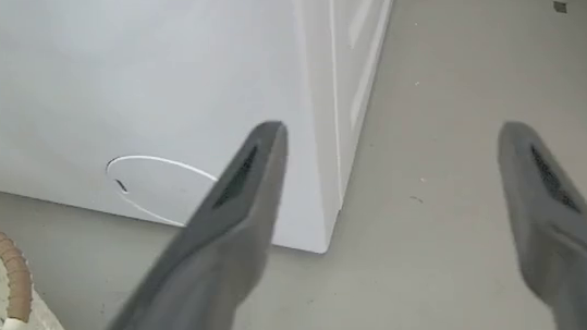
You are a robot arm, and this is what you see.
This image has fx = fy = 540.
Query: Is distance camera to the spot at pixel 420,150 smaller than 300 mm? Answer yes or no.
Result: No
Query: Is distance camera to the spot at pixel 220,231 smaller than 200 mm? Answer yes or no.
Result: Yes
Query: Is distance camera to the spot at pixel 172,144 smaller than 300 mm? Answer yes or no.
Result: No
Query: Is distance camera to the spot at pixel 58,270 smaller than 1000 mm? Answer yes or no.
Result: Yes
